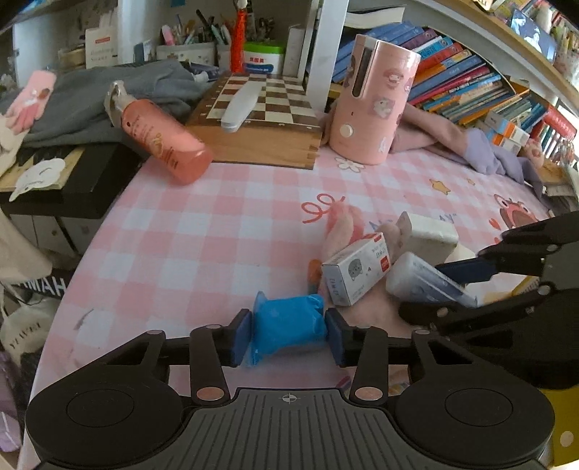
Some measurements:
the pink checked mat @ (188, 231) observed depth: 8.3 in.
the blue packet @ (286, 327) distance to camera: 5.1 in.
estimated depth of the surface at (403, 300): 7.0 in.
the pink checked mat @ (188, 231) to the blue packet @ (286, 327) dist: 5.1 in.
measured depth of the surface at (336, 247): 7.3 in.
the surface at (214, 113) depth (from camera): 10.4 in.
